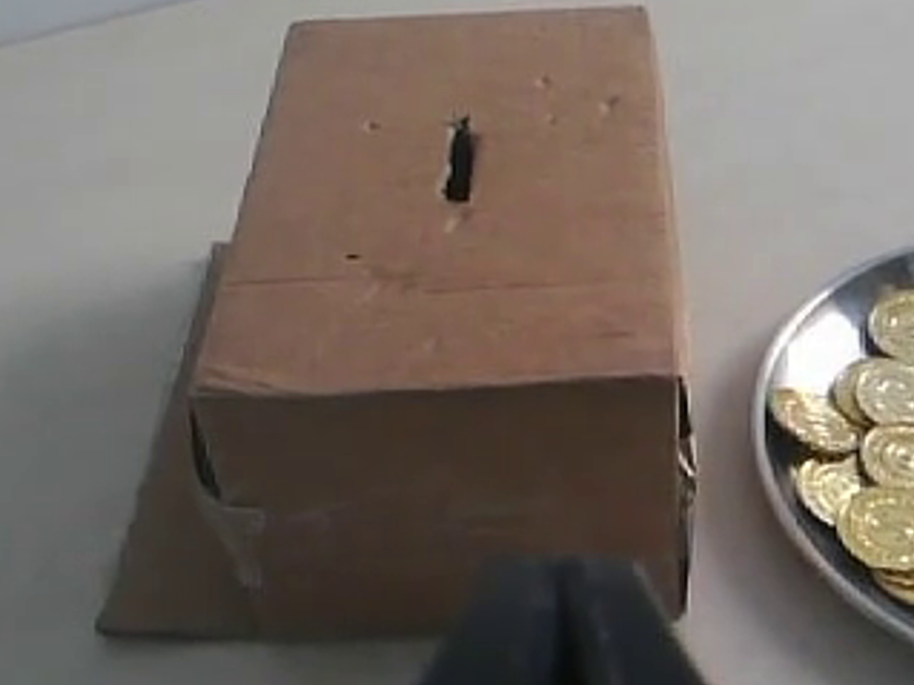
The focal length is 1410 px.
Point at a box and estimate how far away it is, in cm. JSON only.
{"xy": [434, 374], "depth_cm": 37.5}
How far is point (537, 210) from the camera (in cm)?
42.3
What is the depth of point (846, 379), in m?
0.50
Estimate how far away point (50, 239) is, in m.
0.60
